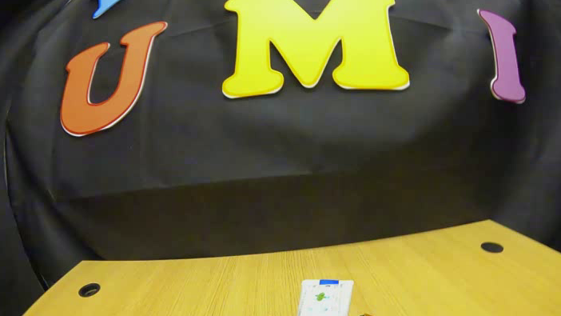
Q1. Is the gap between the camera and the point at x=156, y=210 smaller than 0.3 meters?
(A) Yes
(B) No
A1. B

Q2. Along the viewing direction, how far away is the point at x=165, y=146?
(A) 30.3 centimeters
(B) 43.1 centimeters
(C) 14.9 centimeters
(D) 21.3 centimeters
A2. B

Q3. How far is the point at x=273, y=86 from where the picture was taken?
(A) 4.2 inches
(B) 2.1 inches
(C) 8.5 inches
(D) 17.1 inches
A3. D

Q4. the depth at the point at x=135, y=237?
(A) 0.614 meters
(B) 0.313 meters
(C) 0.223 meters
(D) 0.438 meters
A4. D

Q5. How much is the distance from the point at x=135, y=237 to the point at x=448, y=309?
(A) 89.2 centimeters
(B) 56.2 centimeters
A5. B

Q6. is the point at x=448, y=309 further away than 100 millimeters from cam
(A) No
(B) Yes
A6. B

